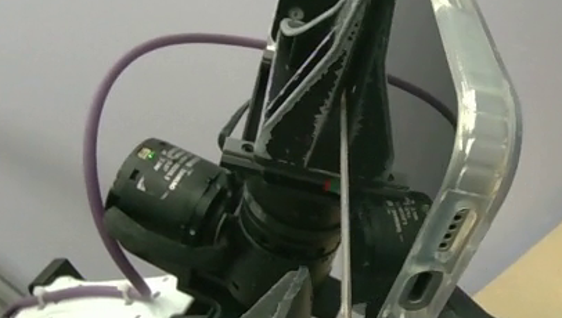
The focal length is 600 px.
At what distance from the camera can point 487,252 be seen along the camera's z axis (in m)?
0.75

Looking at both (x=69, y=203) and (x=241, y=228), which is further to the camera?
(x=69, y=203)

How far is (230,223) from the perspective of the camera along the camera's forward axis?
0.32 m

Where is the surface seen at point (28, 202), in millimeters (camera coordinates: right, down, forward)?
(-284, 49, 741)

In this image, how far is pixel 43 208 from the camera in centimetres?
74.2

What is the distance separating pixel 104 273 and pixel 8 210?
12.8 centimetres

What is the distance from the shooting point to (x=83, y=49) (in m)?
0.69

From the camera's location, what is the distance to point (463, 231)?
0.09 meters

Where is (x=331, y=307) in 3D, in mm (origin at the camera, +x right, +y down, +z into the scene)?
(31, 89, 362)

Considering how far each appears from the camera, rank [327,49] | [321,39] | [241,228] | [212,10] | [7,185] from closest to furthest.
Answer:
[327,49]
[321,39]
[241,228]
[212,10]
[7,185]

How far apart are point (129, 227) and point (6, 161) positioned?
45.4cm

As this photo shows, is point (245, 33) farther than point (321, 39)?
Yes

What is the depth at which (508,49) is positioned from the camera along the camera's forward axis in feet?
2.20

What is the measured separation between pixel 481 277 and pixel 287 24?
1.885 feet

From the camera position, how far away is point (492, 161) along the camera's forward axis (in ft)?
0.28

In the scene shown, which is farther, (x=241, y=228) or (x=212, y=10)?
(x=212, y=10)

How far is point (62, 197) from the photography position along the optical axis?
738 millimetres

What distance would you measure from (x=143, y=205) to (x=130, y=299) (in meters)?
0.12

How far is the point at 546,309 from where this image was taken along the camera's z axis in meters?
0.62

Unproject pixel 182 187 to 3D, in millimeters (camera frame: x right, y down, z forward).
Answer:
(-49, 14, 321)

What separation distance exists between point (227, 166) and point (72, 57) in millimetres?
496

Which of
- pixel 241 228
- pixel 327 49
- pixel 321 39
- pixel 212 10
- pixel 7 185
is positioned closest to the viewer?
pixel 327 49

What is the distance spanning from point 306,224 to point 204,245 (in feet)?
0.21
